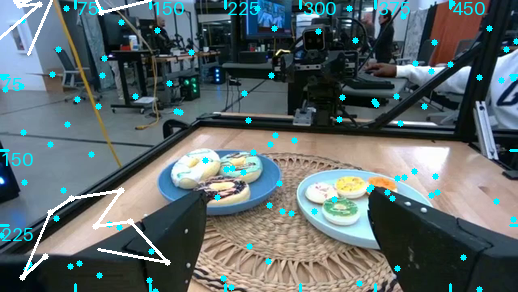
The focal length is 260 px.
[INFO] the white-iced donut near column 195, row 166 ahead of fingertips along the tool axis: 0.30 meters
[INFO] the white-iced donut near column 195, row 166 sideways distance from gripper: 0.12 meters to the left
